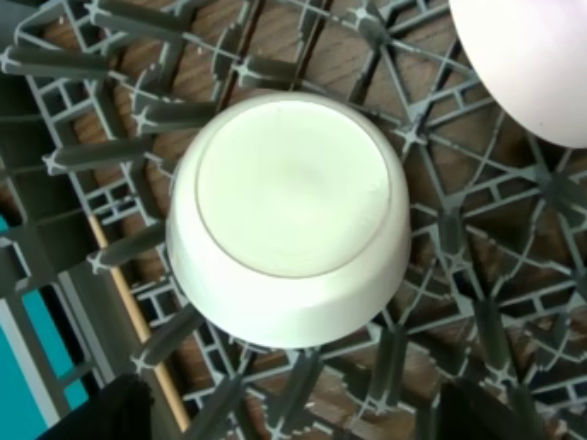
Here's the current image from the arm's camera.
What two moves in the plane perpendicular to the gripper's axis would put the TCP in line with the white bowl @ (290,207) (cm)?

0.1 cm left / 2.4 cm down

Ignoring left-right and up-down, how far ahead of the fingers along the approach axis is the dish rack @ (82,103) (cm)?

25.8 cm

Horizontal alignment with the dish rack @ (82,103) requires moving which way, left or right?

left

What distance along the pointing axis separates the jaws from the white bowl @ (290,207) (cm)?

13.2 cm

